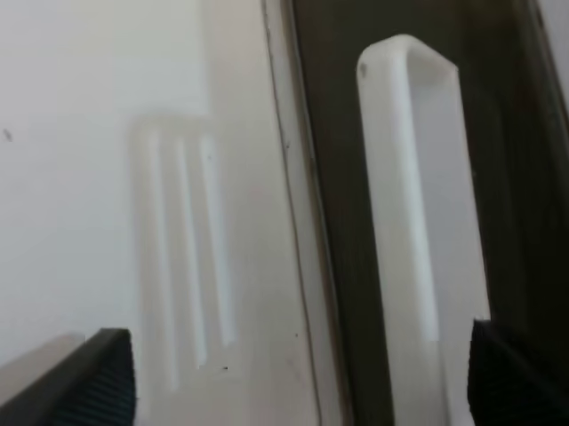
estimated depth of the spot at pixel (x=48, y=220) = 0.123 metres
handle position in the image = (x=418, y=196)
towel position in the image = not in frame
the spot at pixel (x=261, y=66) minus the spot at pixel (x=82, y=375) depth = 0.094 metres
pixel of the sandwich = no sandwich in view
